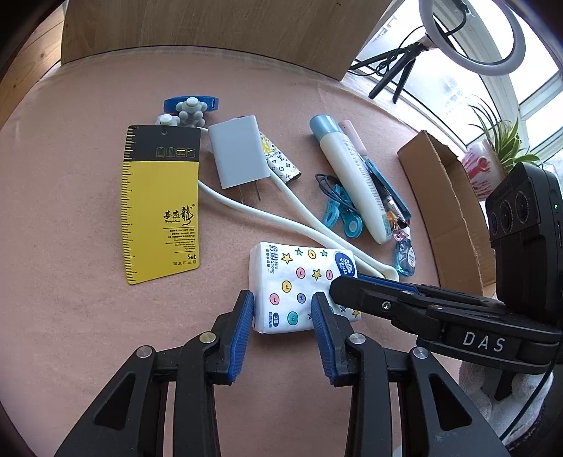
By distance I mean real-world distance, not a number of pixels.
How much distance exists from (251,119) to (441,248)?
0.27 m

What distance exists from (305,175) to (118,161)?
16.8cm

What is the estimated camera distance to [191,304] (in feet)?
0.40

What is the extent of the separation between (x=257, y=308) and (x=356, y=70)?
22.98 inches

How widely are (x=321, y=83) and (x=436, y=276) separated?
338 mm

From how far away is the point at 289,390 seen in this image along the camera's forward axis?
12.6 cm

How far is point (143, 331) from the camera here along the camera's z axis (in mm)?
104

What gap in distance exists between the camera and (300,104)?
0.24 meters

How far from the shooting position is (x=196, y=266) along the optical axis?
0.13 m

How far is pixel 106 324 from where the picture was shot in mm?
95

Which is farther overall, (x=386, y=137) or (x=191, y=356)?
(x=386, y=137)

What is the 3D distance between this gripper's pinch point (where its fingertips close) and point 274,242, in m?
0.04

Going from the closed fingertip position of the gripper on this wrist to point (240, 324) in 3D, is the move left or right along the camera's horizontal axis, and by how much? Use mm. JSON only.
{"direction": "left", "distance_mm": 18}

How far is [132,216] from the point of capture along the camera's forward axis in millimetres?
106

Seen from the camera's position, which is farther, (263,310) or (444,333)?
(263,310)

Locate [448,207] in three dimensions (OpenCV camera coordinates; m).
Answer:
(0.215, -0.042, 0.218)

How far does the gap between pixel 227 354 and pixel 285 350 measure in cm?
7.7

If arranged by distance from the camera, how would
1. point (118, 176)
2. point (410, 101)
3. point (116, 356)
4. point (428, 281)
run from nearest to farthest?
point (116, 356)
point (118, 176)
point (428, 281)
point (410, 101)

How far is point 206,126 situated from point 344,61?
0.32 m

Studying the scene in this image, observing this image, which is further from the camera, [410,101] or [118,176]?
[410,101]

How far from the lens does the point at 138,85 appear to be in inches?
6.19

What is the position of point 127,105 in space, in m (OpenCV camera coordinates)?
(-0.159, -0.137, 0.145)

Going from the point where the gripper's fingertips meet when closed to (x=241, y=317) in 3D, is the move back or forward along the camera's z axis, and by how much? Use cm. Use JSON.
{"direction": "back", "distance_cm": 3.6}

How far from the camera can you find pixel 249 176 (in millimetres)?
143

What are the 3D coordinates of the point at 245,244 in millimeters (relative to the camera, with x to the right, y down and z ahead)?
(-26, 4, 151)

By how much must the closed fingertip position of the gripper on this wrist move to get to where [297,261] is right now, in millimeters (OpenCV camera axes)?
(9, -21, 0)

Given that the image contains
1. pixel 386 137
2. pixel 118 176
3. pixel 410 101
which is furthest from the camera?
pixel 410 101
